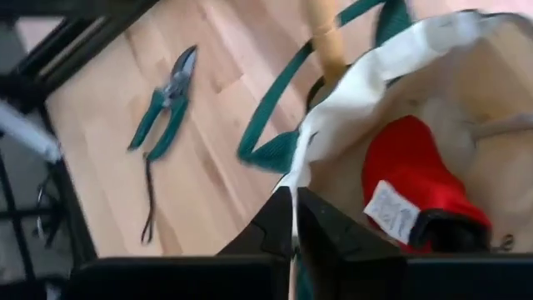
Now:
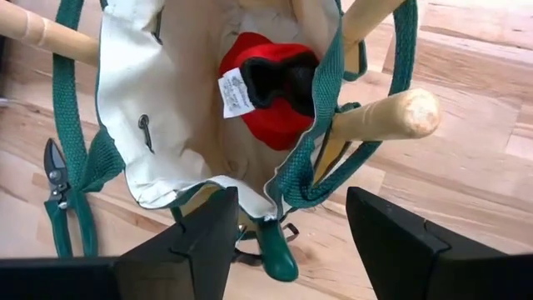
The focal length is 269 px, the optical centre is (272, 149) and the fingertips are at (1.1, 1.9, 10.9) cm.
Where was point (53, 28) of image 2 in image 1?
[334, 34]
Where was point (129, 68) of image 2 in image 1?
[350, 102]
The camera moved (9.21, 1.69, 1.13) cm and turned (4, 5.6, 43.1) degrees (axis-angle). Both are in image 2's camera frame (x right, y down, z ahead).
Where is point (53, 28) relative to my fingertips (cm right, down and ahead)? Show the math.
Match in image 1: (334, 34)
Lens distortion: small
Corrected for the turn = (334, 34) rotated by (-4, -5.6, -43.1) degrees = (223, 53)
Parallax in x = 223 - 53 = 170 px
Pixels from centre = 223 - 272 = -49 px
Depth = (focal length * move right - pixels from centre * move ahead) / parallax = (269 * 9.21 - (-49) * 1.13) / 170 = (2477.49 - (-55.37)) / 170 = 2532.86 / 170 = 14.9 cm
Right of the camera: about -12.3 cm
Down from the camera: about -6.8 cm
Offset = (right, down, depth) - fingertips = (-12.3, -6.8, 14.9) - (1.1, 1.9, 10.9) = (-13.4, -8.7, 4.0) cm
Between the fingers? no
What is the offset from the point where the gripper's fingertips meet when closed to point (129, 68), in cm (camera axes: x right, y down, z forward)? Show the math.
Match in image 1: (350, 102)
Lens distortion: small
Corrected for the turn = (350, 102) rotated by (-4, -5.6, -43.1) degrees = (279, 90)
Parallax in x = 279 - 129 = 150 px
Pixels from centre = 279 - 272 = 7 px
Depth = (focal length * move right - pixels from centre * move ahead) / parallax = (269 * 9.21 - 7 * 1.13) / 150 = (2477.49 - 7.91) / 150 = 2469.58 / 150 = 16.5 cm
Right of the camera = (x - centre x) * depth / focal length = (129 - 272) * 16.5 / 269 = -8.8 cm
Down from the camera = (y - centre y) * depth / focal length = (68 - 149) * 16.5 / 269 = -5.0 cm
Offset = (right, down, depth) - fingertips = (-8.8, -5.0, 16.5) - (1.1, 1.9, 10.9) = (-9.9, -6.9, 5.6) cm
Between the fingers? no
